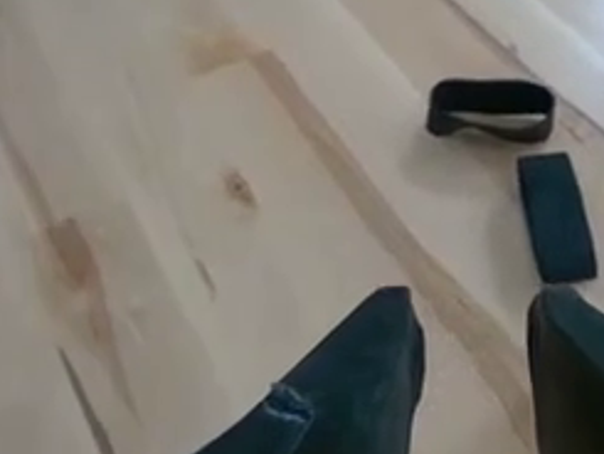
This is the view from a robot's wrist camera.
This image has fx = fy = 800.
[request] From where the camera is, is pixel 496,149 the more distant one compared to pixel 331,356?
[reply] yes
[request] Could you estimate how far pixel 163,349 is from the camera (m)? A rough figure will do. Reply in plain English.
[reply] The depth is 0.29 m.
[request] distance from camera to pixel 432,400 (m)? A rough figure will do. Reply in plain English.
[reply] 0.27 m from the camera.
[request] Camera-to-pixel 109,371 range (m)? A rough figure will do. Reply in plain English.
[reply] The camera is 0.29 m from pixel 109,371.
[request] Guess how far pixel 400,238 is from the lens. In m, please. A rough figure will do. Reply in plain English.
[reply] 0.31 m from the camera.
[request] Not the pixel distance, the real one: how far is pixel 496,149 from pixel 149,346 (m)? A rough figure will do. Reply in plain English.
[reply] approx 0.16 m
